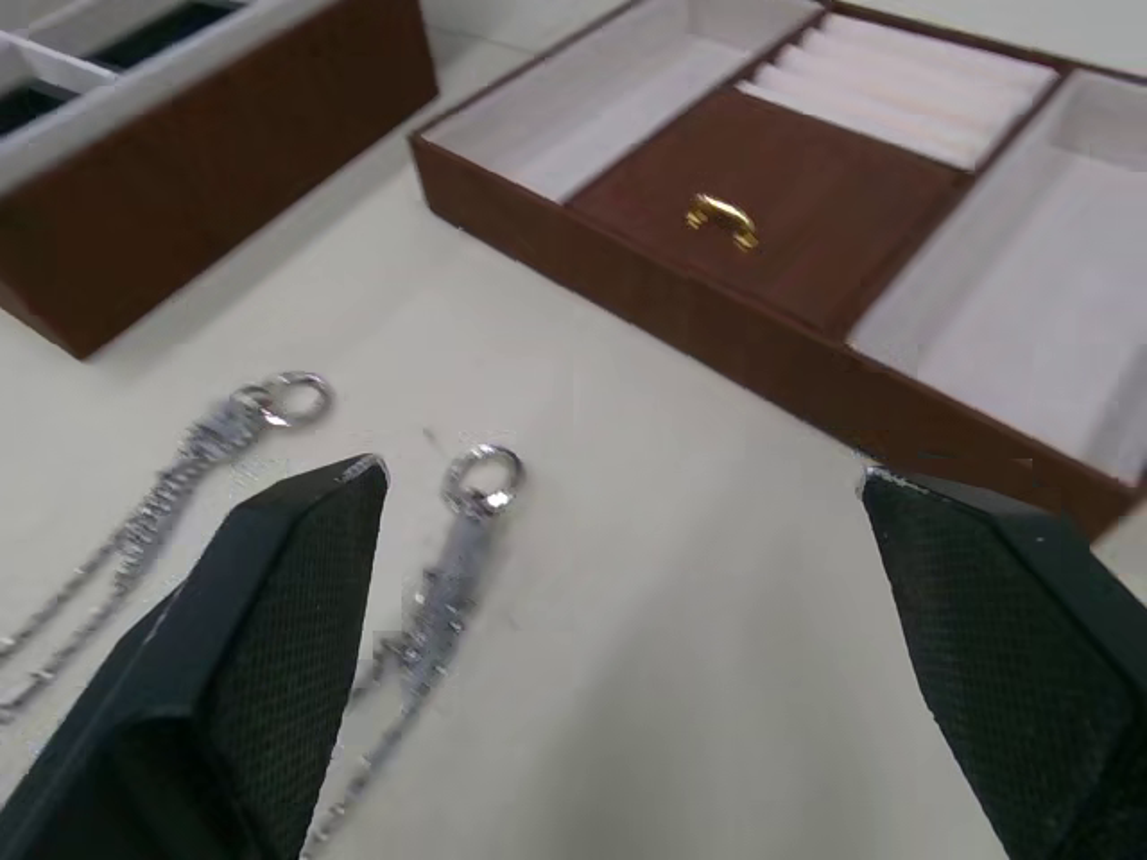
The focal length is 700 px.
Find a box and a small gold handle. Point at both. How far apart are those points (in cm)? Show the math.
Box: pixel (879, 214), depth ≈ 18.5 cm
Small gold handle: pixel (707, 206), depth ≈ 18.3 cm
Offset across the image ≈ 4.7 cm
Depth offset = 18.5 − 18.3 = 0.2 cm
Total distance = √(offset across the image² + depth offset²) = √(4.7² + 0.2²) = 4.7 cm
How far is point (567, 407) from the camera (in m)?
0.19
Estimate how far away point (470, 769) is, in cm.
13.7
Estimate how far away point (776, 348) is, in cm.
16.8
